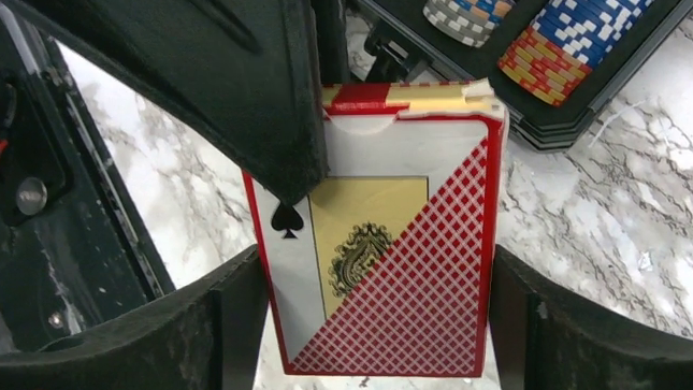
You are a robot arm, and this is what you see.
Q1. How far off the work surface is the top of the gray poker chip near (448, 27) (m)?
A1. 0.064 m

